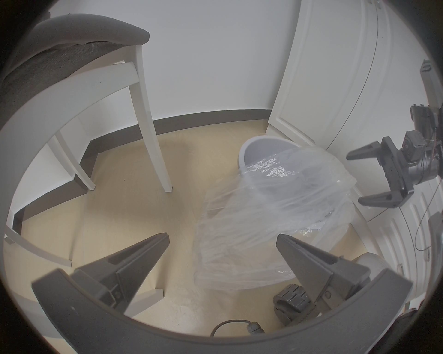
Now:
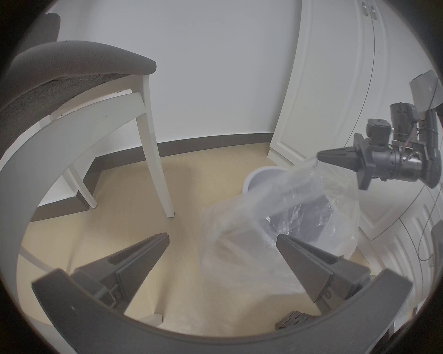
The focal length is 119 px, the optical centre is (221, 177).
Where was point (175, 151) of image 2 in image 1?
[171, 128]
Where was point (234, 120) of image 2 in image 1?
[232, 95]
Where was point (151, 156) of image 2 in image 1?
[146, 127]
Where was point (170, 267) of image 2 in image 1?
[169, 241]
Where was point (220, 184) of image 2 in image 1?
[218, 158]
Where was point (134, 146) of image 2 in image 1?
[130, 124]
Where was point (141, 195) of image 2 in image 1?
[138, 173]
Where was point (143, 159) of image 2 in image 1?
[140, 137]
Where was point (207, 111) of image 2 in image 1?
[203, 86]
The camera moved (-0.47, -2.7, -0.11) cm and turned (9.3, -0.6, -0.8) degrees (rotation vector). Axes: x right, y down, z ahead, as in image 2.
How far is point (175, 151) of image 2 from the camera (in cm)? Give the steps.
In image 1: (171, 128)
Lens distortion: too large to triangulate
Depth by eye ≈ 68.9 cm
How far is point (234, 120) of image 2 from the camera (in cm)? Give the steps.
In image 1: (232, 95)
Lens distortion: too large to triangulate
Depth by eye ≈ 74.3 cm
